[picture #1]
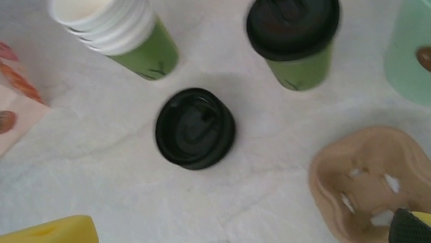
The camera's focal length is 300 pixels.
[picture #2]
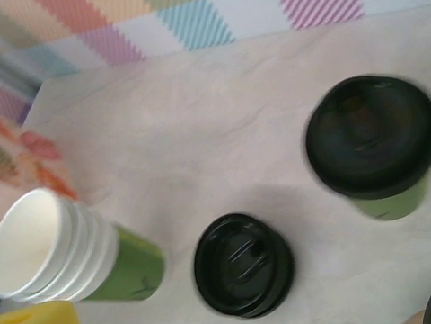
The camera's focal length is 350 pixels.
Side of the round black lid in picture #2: right.
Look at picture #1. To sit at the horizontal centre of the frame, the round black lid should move left.
